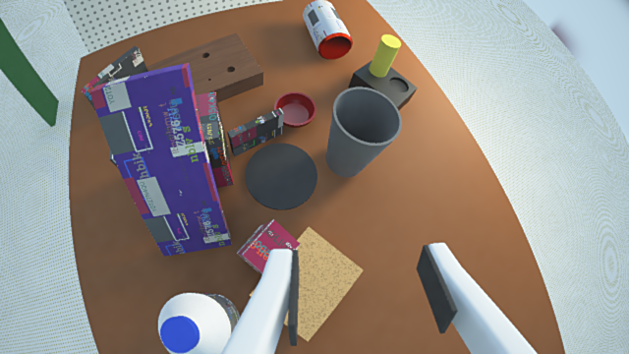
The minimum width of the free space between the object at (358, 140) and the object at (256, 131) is 0.066 meters.
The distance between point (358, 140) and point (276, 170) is 0.139 meters.
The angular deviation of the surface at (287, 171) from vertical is 90 degrees.
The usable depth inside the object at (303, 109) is 0.017 meters.
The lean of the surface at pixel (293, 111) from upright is 90 degrees.
